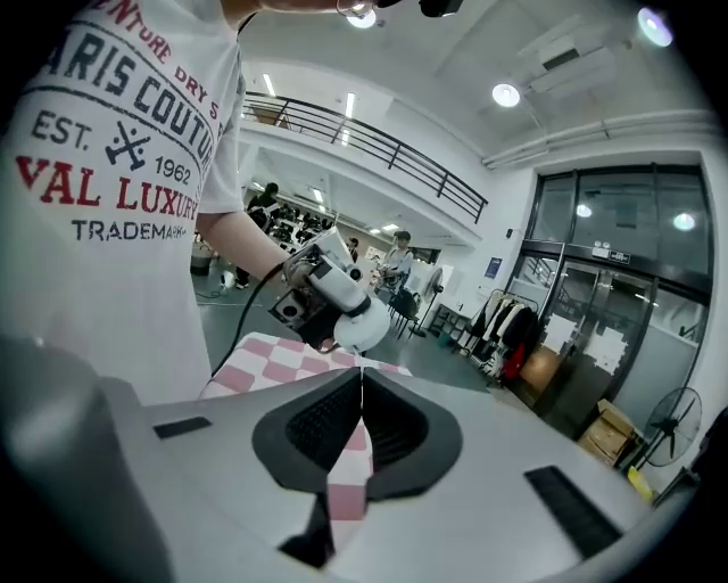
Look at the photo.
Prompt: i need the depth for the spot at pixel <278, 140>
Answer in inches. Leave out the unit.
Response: 100.2

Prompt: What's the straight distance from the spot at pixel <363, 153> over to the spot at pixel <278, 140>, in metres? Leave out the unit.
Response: 1.737

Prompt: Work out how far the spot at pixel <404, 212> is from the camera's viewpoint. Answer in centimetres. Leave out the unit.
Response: 397.8

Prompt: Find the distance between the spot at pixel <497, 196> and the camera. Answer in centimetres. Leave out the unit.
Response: 337.7

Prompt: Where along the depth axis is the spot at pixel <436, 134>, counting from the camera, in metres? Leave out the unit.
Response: 3.189

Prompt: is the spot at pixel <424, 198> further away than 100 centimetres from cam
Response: yes

